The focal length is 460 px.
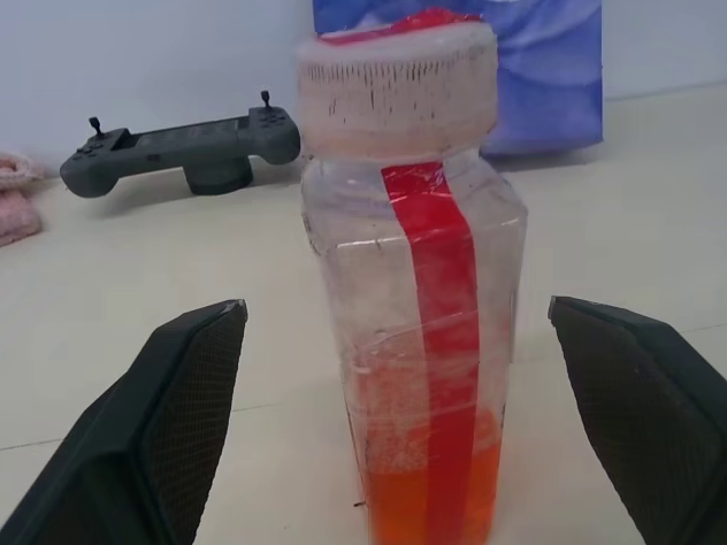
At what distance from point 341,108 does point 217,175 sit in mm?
374

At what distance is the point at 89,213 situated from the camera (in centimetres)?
43.8

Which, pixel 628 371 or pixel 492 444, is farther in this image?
pixel 492 444

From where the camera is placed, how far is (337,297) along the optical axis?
3.43 inches

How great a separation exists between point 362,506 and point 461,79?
0.501 feet

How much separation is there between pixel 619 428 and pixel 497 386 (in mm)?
36

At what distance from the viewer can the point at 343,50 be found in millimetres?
80

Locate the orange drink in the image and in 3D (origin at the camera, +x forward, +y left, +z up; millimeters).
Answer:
[430, 501], at (124, -18, -63)

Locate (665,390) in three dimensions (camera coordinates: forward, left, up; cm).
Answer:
(6.5, -4.4, -1.7)

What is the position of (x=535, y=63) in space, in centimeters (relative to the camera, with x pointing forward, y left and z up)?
(37.6, -14.2, 17.3)

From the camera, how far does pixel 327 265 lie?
8.4cm

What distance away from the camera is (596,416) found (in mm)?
84

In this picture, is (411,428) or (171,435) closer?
(171,435)

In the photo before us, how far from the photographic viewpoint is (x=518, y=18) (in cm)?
37.3

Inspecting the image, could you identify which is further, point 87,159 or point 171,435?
point 87,159

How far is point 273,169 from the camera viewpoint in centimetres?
47.5

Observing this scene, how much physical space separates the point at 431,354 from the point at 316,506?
0.109 m

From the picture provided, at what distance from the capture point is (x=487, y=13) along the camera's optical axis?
1.221 feet
